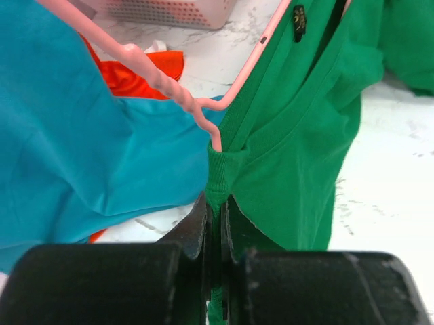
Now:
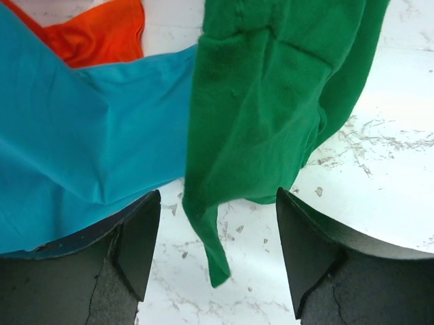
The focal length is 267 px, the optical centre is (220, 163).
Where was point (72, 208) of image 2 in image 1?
[73, 214]
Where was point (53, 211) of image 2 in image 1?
[55, 212]
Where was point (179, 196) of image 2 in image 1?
[173, 223]
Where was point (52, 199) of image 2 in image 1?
[58, 201]
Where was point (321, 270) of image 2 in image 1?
on the gripper
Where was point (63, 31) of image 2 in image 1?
[115, 67]
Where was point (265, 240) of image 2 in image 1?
hidden
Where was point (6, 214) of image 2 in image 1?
[15, 203]
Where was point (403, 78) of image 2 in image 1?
[391, 156]
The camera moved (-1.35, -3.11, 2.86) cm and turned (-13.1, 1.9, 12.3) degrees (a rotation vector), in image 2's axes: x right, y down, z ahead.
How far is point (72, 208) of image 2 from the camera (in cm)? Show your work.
Match in image 1: (73, 214)
Lens distortion: small
Corrected for the turn = (73, 214) rotated by (13.1, -1.9, -12.3) degrees = (74, 184)
Shift in y = 184 - 208 = -24 px
Pixels from centre = 184 - 163 = 21 px
Depth = (focal length * move down - pixels from centre * move ahead) / shift = (267 * (-3.11) - 21 * 2.86) / (-24) = (-830.37 - 60.06) / (-24) = -890.43 / (-24) = 37.1 cm
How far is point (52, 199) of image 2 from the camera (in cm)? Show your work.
Match in image 1: (58, 201)
Lens distortion: small
Corrected for the turn = (58, 201) rotated by (13.1, -1.9, -12.3) degrees = (55, 175)
Shift in y = 175 - 199 = -24 px
Pixels from centre = 175 - 163 = 12 px
Depth = (focal length * move down - pixels from centre * move ahead) / shift = (267 * (-3.11) - 12 * 2.86) / (-24) = (-830.37 - 34.32) / (-24) = -864.69 / (-24) = 36.0 cm
